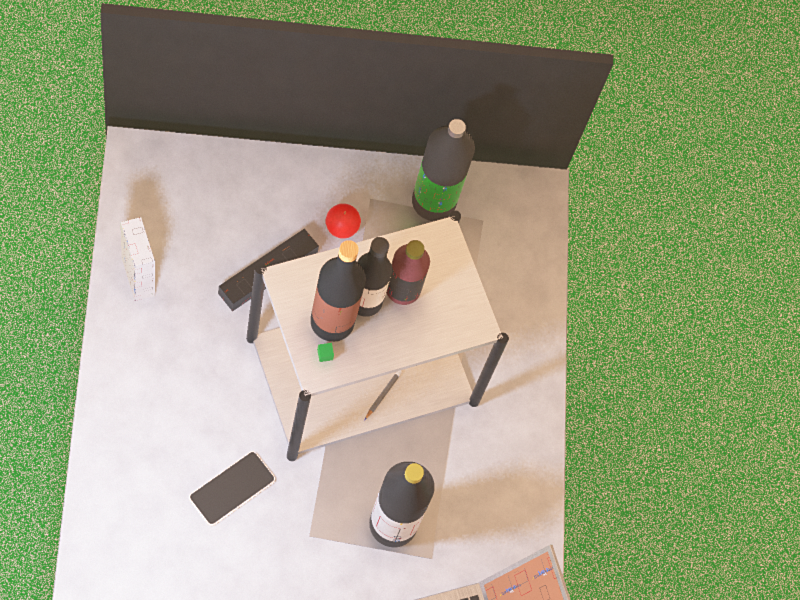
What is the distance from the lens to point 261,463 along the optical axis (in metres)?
3.55

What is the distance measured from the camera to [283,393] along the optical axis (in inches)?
141.51

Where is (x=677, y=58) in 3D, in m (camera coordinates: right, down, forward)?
(0.696, -0.606, 4.905)

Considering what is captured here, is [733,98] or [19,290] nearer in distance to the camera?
[19,290]

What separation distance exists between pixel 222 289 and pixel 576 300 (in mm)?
1233

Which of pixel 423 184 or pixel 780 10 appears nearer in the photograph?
pixel 423 184

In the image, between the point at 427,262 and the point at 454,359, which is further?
the point at 454,359

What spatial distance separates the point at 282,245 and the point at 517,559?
0.73 metres

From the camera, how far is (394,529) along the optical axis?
11.217 feet

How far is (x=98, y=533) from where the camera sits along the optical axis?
136.62 inches

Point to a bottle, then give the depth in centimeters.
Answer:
(408,273), 323.6 centimeters

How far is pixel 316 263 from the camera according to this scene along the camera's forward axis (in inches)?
132.28

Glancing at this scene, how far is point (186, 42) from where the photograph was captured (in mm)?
3548

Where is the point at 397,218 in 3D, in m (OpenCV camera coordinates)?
(-0.005, -0.157, 3.775)

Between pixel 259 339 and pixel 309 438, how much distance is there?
8.38 inches

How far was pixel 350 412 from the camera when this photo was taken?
3596mm

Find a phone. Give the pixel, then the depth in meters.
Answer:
(231, 488), 3.522 meters

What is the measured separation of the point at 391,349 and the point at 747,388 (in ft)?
4.98

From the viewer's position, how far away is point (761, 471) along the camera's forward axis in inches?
177.34
